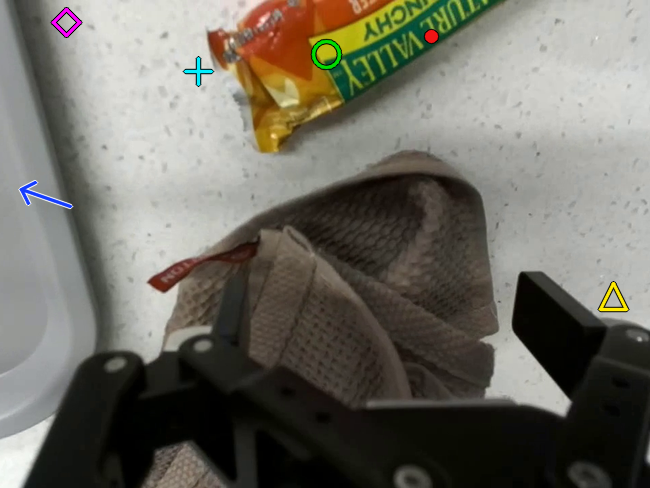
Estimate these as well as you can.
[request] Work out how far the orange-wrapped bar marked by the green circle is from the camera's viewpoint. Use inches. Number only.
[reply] 6.0
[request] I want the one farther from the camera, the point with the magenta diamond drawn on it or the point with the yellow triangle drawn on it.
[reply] point with the yellow triangle drawn on it
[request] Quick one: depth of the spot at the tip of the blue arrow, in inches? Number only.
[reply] 6.5
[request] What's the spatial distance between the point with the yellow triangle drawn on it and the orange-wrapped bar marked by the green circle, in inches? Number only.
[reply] 8.4
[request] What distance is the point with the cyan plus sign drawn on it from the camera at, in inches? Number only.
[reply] 6.7
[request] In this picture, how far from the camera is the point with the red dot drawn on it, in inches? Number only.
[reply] 6.3
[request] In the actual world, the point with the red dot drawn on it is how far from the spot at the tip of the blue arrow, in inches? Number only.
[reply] 5.8
